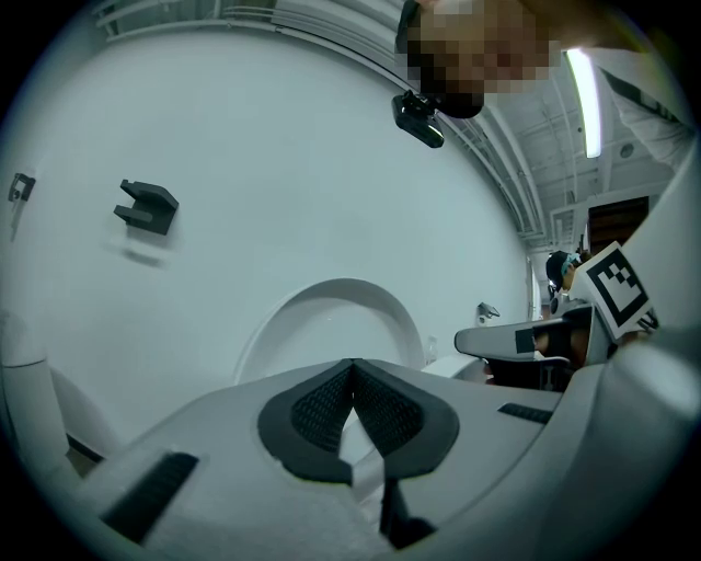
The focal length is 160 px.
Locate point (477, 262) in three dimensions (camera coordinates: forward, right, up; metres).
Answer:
(1.015, 0.911, 0.105)

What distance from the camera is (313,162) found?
1.701ft

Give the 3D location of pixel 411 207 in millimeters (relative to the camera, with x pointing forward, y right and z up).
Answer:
(722, 290, 328)

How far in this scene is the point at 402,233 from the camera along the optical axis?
2.216 ft

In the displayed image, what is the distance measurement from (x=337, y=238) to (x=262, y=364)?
1.427 feet

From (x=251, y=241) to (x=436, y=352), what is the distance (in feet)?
2.307

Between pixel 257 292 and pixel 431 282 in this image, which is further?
pixel 431 282

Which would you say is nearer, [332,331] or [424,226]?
[332,331]

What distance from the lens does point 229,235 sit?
390mm

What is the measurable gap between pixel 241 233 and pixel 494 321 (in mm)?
1808

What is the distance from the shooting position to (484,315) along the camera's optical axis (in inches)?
37.15

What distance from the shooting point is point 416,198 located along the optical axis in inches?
29.50

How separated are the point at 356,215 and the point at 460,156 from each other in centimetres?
146.2

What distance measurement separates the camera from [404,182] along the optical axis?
2.375ft

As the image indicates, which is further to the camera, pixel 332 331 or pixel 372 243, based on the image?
pixel 372 243

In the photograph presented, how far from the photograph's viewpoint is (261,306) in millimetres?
416

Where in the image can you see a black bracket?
(146, 207)

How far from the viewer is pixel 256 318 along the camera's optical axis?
406 mm
